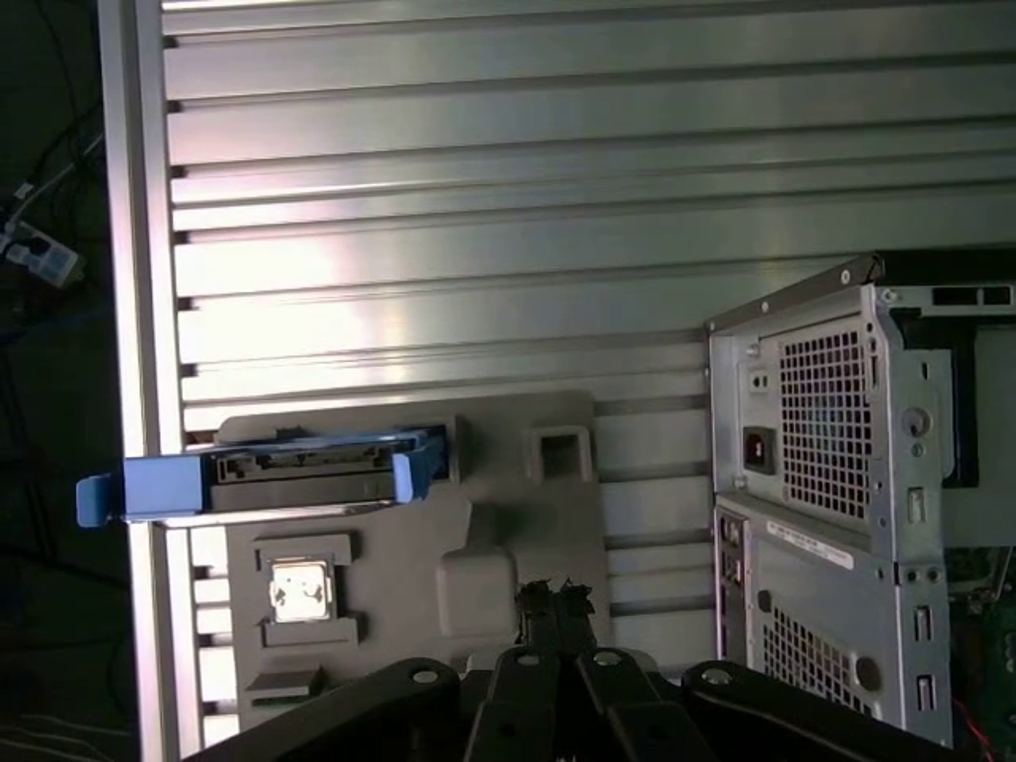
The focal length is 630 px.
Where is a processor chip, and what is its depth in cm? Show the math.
Pixel: (302, 583)
Opposite edges: (270, 590), (332, 590)
Size in pixels = 332 - 270 = 62 px
Actual size ≈ 3.4 cm
Depth = focal length × actual size / size in pixels = 630 × 3.4 / 62 = 34.5 cm
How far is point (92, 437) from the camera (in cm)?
117.6
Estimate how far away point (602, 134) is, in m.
0.379
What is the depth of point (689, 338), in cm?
37.6
